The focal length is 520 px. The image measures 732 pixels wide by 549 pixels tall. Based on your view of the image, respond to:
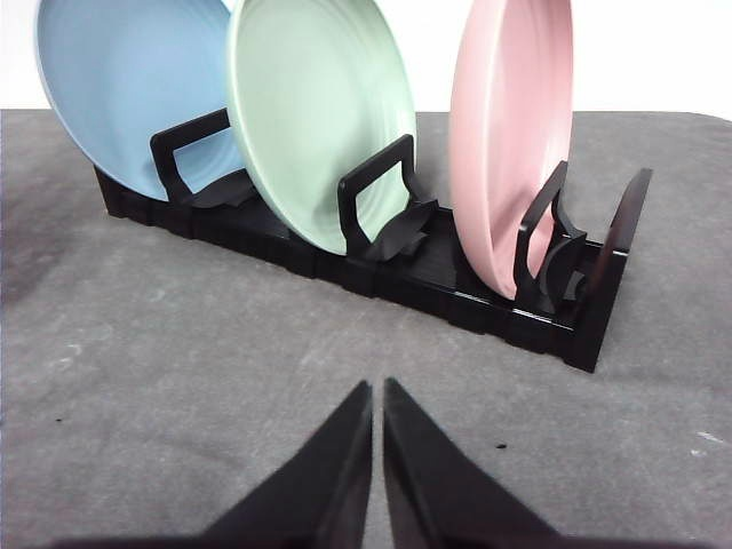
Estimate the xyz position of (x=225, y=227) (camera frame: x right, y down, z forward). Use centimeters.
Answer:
(-11.4, -3.5, 39.3)

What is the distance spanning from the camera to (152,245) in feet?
1.327

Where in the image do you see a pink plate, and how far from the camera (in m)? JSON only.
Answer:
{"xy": [509, 137], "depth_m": 0.346}

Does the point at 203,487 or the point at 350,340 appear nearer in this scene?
the point at 203,487

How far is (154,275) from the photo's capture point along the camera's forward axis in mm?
371

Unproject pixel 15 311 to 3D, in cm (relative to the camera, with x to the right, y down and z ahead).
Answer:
(-23.2, 2.5, 33.5)

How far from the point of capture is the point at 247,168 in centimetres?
30.0

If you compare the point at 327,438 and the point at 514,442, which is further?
the point at 514,442

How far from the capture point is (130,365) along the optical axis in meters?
0.294

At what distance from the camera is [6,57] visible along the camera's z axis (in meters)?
0.671

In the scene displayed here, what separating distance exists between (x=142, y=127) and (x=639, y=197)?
14.55 inches

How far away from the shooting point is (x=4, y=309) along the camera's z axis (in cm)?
33.6

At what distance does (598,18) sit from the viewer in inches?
24.26

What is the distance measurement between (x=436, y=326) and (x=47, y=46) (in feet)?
1.056

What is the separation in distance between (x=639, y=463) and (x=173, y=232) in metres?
0.358

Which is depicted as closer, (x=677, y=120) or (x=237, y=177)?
(x=237, y=177)

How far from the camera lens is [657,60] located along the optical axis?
2.095ft

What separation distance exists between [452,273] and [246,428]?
0.587 feet
